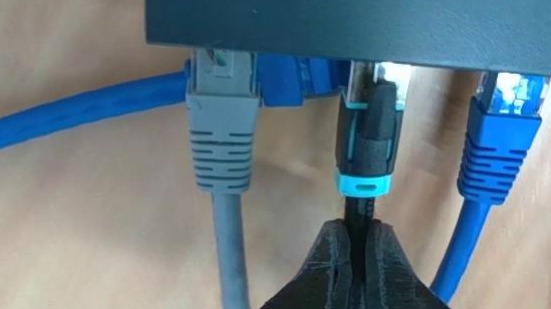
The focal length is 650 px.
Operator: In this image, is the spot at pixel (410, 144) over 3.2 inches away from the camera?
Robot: yep
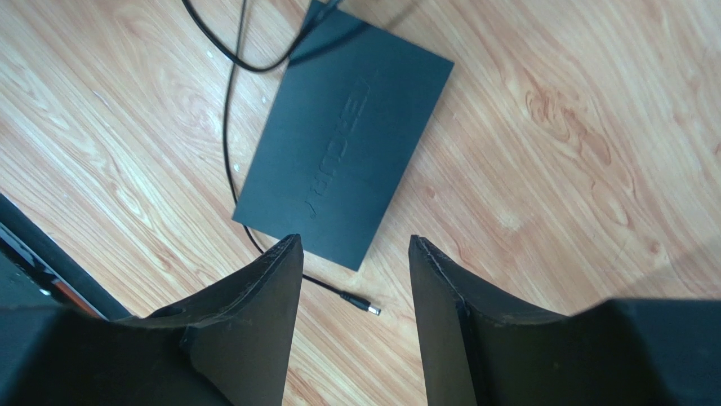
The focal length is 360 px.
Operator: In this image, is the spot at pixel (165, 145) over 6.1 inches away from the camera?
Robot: yep
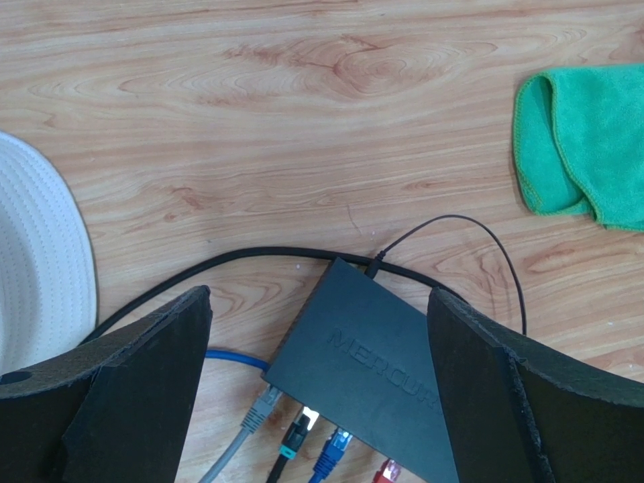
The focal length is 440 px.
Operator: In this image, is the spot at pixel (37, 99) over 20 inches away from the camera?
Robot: nope
